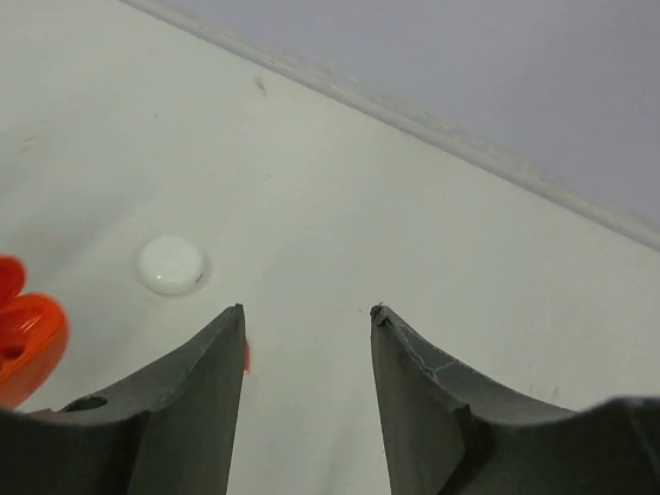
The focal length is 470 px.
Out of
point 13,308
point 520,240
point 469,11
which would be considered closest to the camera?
point 13,308

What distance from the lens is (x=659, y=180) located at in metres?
0.47

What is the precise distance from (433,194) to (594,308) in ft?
0.61

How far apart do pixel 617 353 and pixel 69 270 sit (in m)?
0.46

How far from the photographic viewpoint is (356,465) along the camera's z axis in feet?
0.98

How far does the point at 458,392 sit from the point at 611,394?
38.4cm

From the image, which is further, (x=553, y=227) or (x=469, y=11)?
(x=553, y=227)

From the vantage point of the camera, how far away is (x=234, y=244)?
380 millimetres

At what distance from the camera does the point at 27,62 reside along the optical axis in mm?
450

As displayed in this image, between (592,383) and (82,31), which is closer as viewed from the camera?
(592,383)

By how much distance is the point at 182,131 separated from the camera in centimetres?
44.5

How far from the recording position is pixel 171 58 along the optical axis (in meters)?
0.51

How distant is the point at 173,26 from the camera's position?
0.54 metres

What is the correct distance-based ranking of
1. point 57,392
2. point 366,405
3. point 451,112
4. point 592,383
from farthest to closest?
1. point 451,112
2. point 592,383
3. point 366,405
4. point 57,392

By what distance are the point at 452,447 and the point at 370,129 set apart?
0.48 m

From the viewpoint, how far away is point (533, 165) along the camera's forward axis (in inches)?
20.20

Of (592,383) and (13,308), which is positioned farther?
(592,383)

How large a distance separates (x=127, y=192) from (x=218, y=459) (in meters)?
0.33

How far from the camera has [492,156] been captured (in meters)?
0.52

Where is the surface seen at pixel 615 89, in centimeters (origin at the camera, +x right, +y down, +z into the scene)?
(25.9, -14.3, 43.1)

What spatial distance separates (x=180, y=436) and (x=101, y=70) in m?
0.49

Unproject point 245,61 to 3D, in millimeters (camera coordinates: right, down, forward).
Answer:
(-98, -214, 537)

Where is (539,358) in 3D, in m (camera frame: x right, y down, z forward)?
(0.174, 0.093, 0.388)
